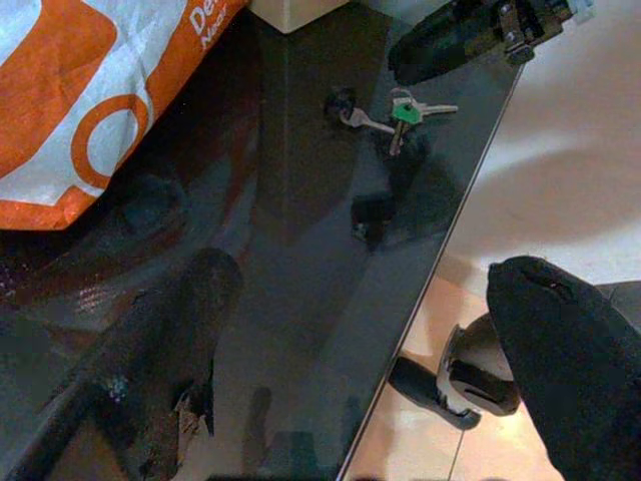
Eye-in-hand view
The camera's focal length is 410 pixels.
Q1. between the spot at pixel column 580, row 294 and the spot at pixel column 392, row 135 which is further from camera
A1. the spot at pixel column 392, row 135

Q2. From where this photo was taken, how far away is the keys near column 396, row 111 in inches?
A2. about 12.6 inches

Q3. The spot at pixel column 466, row 132: more than 6 inches from the lens or not? Return a boolean.
A3. true

Q4. What is the direct line distance between the spot at pixel column 76, row 66 and the keys near column 396, row 111 in inches?
A4. about 8.5 inches

Q5. From this vantage point, how far off is the spot at pixel column 552, row 436 in inches?
A5. about 3.0 inches

Q6. Camera distance of the spot at pixel column 76, row 66 in inches?
A6. about 7.8 inches

Q7. From this vantage point, how far off is the spot at pixel column 303, row 273 in inches?
A7. about 10.2 inches

